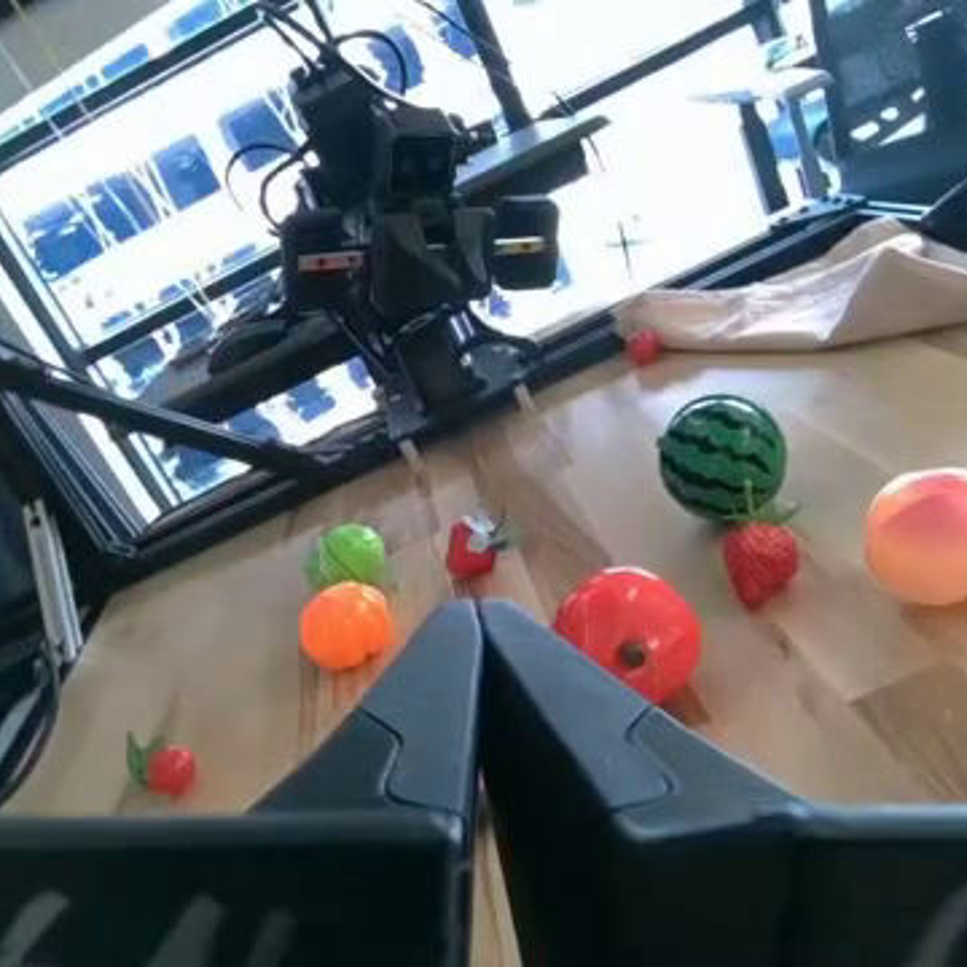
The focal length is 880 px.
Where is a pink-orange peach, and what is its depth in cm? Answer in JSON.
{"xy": [949, 519], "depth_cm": 31.5}
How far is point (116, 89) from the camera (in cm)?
379.7
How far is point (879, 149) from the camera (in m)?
2.550
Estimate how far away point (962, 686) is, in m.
0.298
